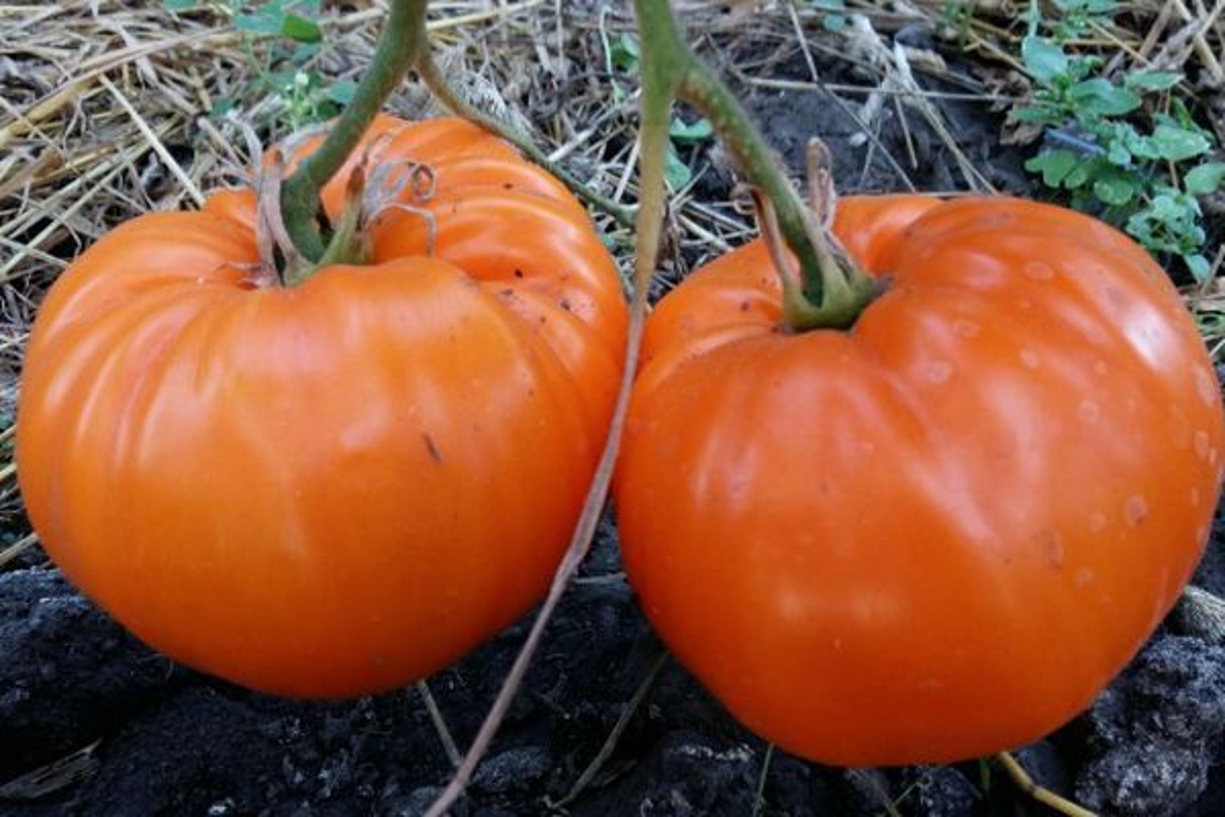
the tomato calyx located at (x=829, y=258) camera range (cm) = 36.9
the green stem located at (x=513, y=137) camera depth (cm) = 44.3
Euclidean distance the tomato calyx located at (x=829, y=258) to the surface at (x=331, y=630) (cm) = 10.5
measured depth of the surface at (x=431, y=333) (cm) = 36.5
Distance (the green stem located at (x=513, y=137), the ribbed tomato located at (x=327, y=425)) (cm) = 10.8
